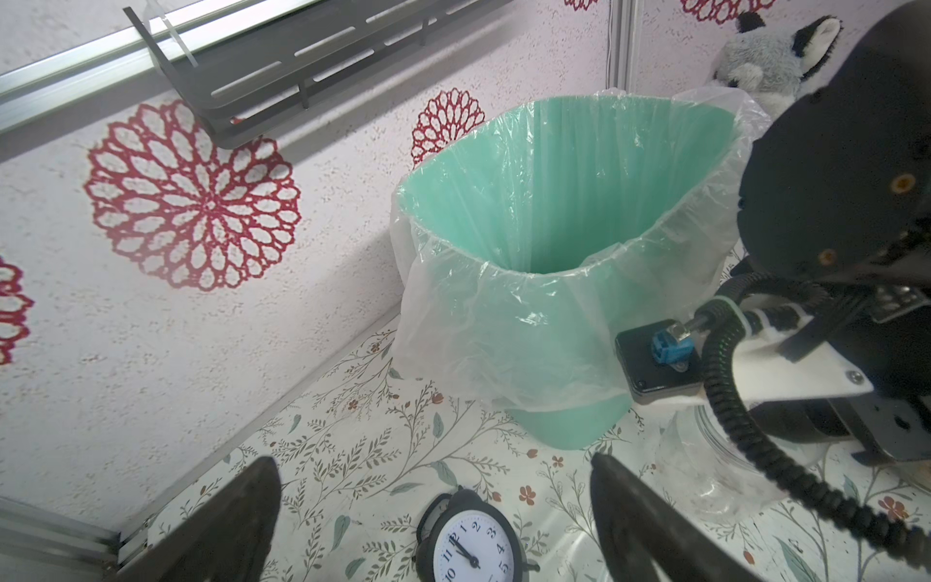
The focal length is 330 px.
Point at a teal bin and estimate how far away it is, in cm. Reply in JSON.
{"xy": [564, 225], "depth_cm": 38.1}
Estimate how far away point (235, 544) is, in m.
0.074
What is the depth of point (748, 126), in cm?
20.8
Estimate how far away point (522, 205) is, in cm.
37.9
